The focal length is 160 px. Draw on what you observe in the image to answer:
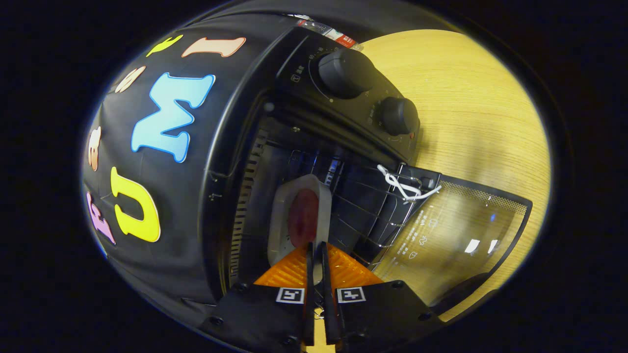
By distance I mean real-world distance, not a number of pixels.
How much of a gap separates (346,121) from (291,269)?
0.394ft

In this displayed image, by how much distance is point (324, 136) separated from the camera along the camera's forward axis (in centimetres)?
10.0

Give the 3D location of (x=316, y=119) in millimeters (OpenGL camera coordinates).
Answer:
(-1, 40, -88)

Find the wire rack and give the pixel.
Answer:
(363, 215)

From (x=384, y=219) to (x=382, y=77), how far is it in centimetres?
15.5

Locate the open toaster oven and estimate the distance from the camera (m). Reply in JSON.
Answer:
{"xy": [294, 122], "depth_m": 0.086}

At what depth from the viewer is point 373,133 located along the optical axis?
4.26 inches

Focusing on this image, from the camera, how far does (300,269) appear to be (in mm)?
92

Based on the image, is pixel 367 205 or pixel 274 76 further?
pixel 367 205

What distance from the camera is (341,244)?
181mm

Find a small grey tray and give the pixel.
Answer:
(282, 215)

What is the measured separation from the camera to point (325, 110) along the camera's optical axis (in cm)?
8.3

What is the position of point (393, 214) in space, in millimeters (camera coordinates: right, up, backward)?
(73, -41, -139)

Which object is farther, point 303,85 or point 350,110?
point 350,110

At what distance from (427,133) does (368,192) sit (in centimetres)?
12.2

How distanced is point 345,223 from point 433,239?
112 mm

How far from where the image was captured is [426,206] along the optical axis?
0.148 m

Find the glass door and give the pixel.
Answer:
(461, 230)

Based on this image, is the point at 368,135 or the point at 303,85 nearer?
the point at 303,85

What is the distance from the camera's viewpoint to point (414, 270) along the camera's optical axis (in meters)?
0.126

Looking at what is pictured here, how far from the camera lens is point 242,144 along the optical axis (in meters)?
0.073
